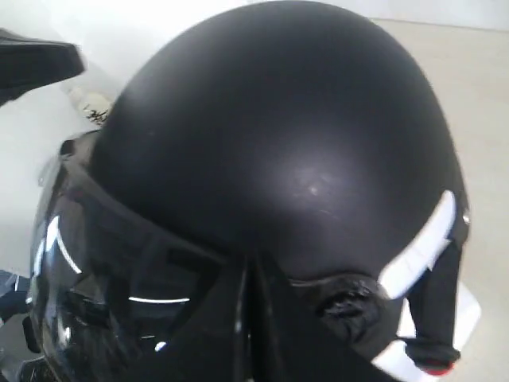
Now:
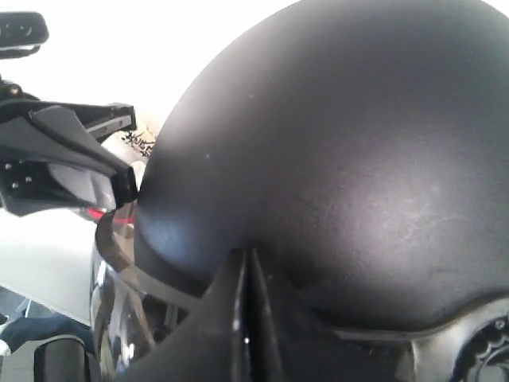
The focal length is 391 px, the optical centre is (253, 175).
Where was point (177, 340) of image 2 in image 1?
on the gripper
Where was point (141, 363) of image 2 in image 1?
on the gripper
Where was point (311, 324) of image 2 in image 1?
on the gripper
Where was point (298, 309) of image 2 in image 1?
on the gripper
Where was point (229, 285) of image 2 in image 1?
on the gripper
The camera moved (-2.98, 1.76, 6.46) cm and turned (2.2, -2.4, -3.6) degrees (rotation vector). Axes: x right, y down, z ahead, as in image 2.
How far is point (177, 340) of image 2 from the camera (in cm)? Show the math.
Match in image 1: it moves with the camera, so can't triangulate
Estimated depth ≈ 7.2 cm
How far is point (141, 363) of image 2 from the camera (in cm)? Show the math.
Match in image 1: it moves with the camera, so can't triangulate
Estimated depth ≈ 6.4 cm
